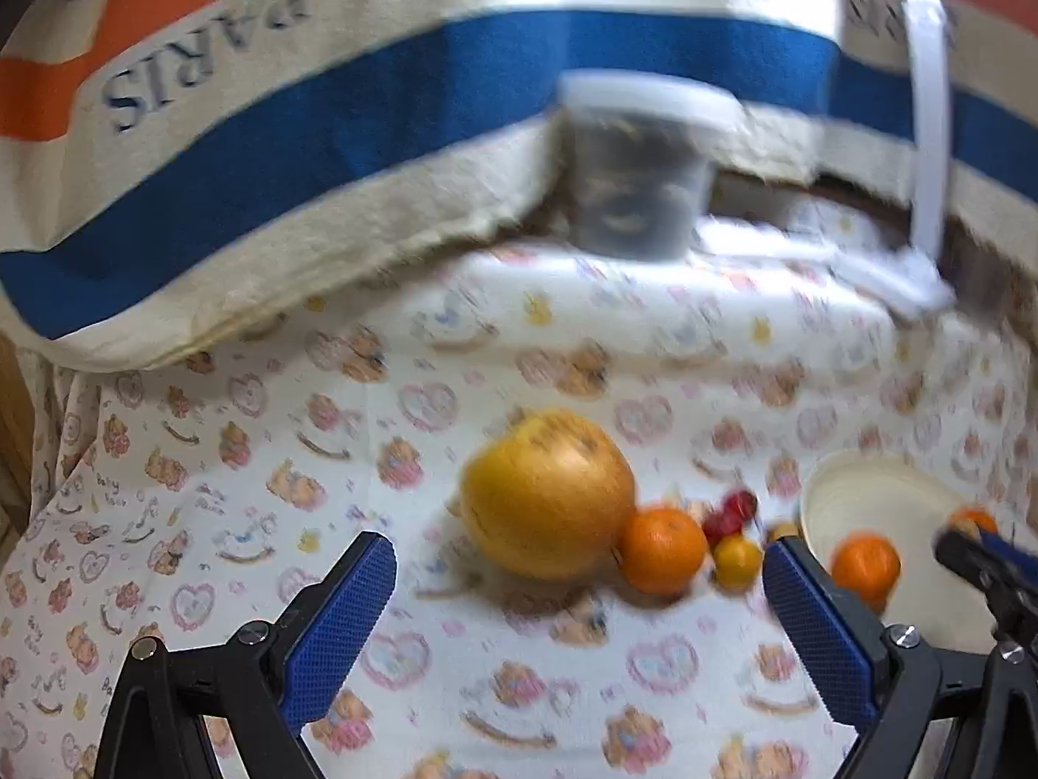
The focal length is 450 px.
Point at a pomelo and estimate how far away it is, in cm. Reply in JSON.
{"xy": [549, 493], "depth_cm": 19.2}
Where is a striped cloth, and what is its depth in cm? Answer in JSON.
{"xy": [284, 100], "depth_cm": 14.0}
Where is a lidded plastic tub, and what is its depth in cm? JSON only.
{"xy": [638, 167], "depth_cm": 21.6}
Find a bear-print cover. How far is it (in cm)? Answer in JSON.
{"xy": [505, 690], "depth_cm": 17.7}
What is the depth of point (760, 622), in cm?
21.6
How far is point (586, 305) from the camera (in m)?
0.24
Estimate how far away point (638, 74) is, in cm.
23.8
